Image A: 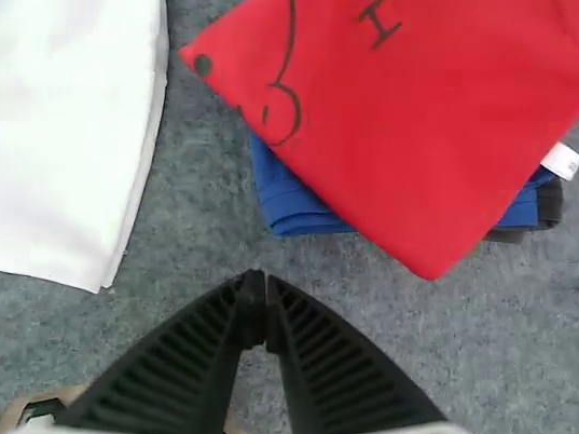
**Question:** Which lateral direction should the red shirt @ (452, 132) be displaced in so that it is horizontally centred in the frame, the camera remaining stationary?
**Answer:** left

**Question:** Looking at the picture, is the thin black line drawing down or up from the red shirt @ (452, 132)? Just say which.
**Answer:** up

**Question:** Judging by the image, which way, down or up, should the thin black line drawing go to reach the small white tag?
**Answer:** down

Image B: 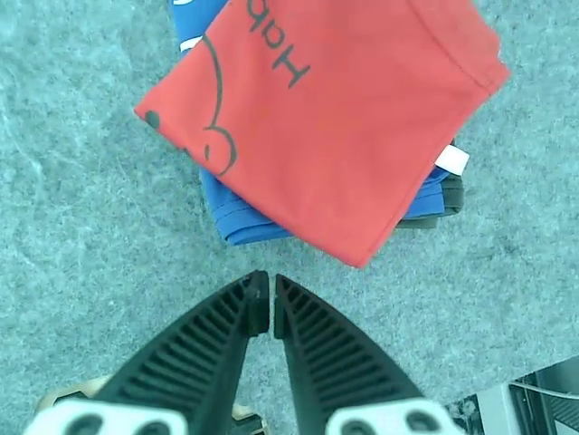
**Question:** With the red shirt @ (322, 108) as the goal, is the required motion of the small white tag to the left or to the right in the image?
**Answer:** left

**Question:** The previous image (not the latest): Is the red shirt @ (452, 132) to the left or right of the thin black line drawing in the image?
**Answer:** right

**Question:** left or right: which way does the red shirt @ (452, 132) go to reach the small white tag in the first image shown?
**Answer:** right

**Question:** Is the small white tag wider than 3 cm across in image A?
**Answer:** no

